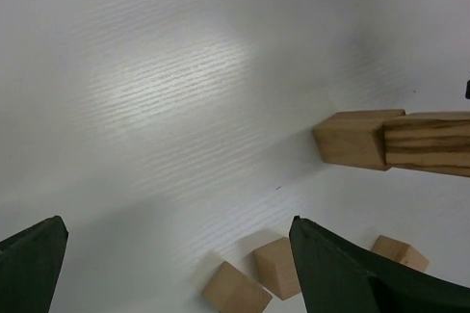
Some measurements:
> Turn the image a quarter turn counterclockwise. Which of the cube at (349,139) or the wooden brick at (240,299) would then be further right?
the wooden brick
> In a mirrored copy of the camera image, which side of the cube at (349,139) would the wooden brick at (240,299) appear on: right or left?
right
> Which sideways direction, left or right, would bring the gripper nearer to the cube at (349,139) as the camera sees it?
right
